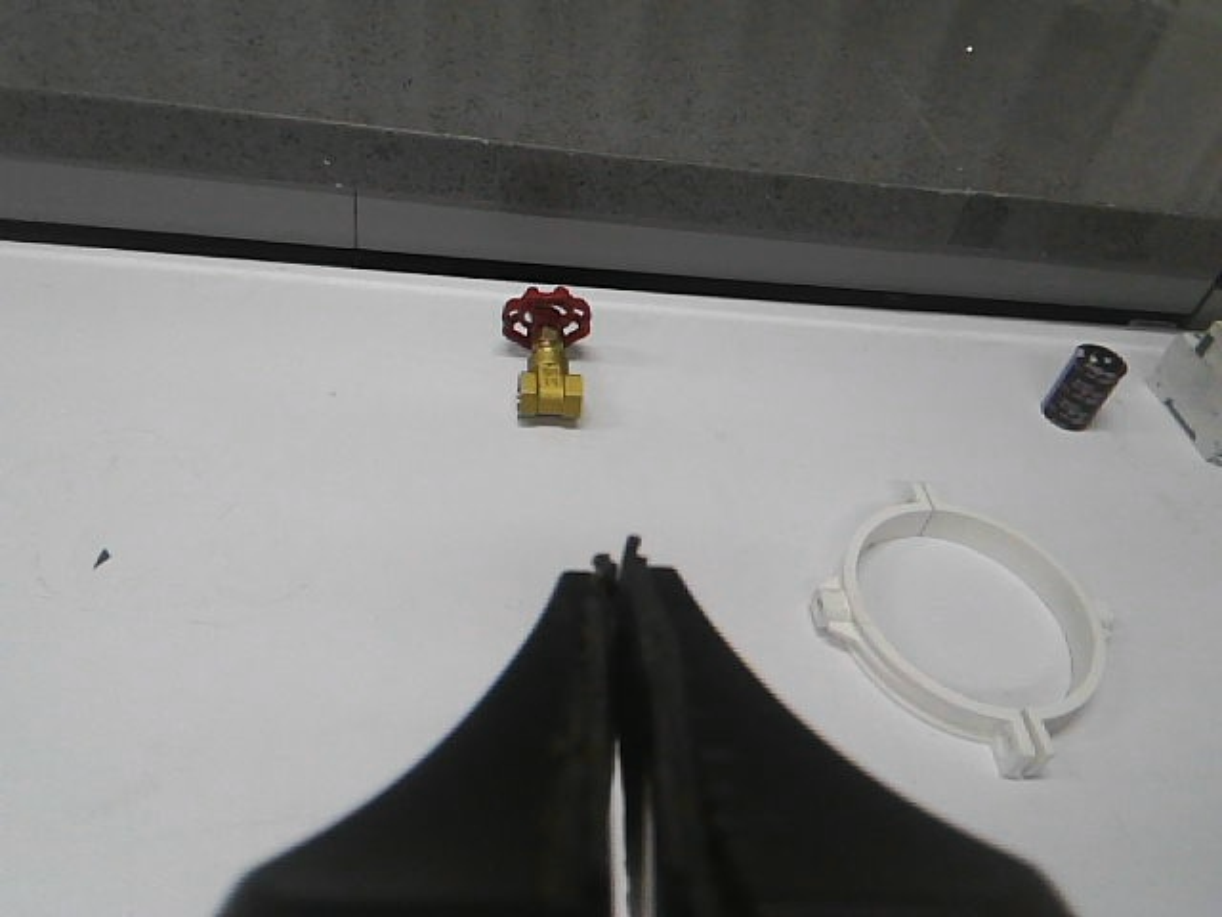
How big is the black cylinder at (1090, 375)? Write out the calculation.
Physical size ~ 5.3 cm
Endpoints: (1060, 424), (1108, 348)
Size in pixels = sqrt((1108 - 1060)**2 + (424 - 348)**2) = 90 px
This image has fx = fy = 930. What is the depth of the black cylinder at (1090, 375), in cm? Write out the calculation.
Depth = focal length * physical size / size in pixels = 930 * 5.3 / 90 = 54.8 cm
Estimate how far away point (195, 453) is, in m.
0.46
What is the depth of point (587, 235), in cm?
59.6
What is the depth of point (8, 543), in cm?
40.6
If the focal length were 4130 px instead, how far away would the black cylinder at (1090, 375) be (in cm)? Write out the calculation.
Depth = focal length * physical size / size in pixels = 4130 * 5.3 / 90 = 243.2 cm
